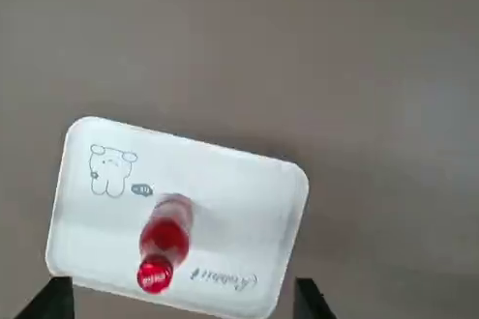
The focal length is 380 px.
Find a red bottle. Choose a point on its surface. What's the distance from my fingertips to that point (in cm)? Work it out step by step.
Where the fingertips would meet: at (186, 283), depth ≈ 15.6 cm
Red bottle: at (164, 239), depth ≈ 34.5 cm
Forward = object depth - fingertip depth = 34.5 - 15.6 = 18.9 cm
Right of the fingertips ≈ -3.0 cm
Down from the fingertips ≈ 2.0 cm
Total distance = sqrt(forward^2 + right^2 + down^2) = sqrt(18.9^2 + (-3.0)^2 + 2.0^2) = 19.2 cm
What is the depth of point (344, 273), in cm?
49.8
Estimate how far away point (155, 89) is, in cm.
46.4
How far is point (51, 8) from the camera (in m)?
0.450
